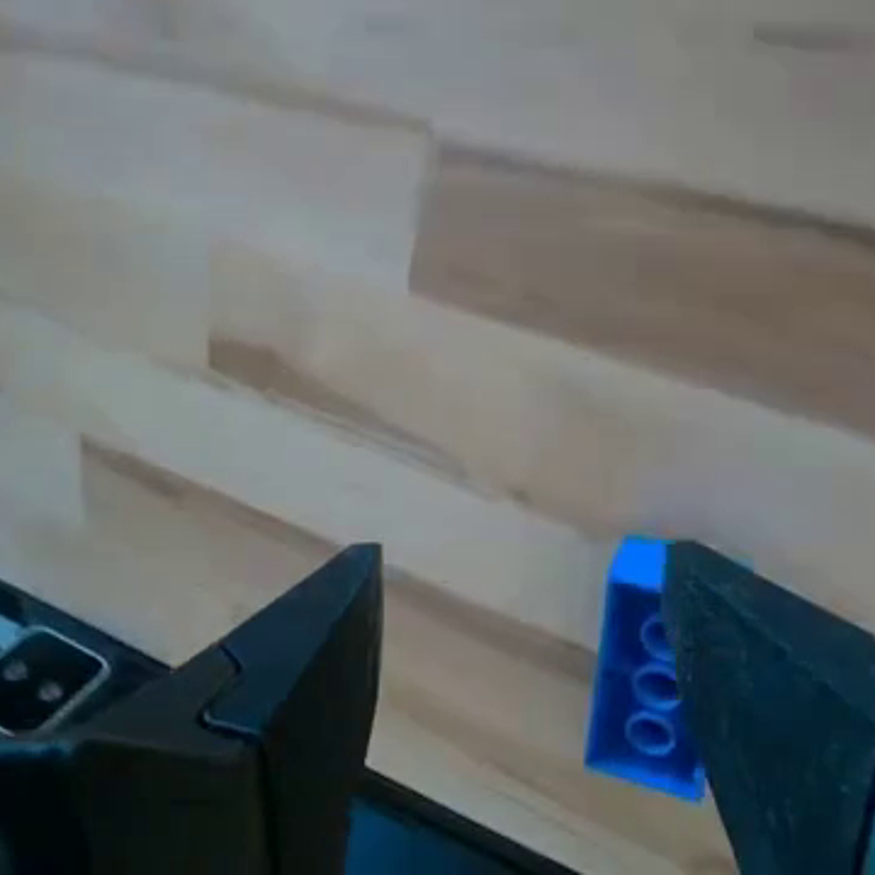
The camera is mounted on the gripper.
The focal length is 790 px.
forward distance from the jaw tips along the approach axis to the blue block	7.1 cm
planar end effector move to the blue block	3.7 cm right and 7.8 cm down
